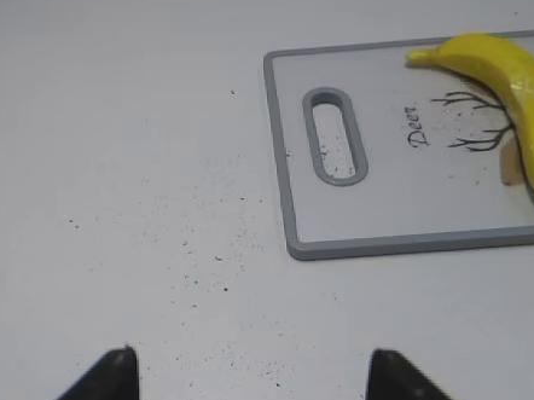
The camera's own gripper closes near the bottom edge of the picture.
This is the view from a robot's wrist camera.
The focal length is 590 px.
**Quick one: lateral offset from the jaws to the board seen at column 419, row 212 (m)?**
right by 0.121

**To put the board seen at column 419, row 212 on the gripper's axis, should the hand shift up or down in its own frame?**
down

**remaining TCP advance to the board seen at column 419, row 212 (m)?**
0.296

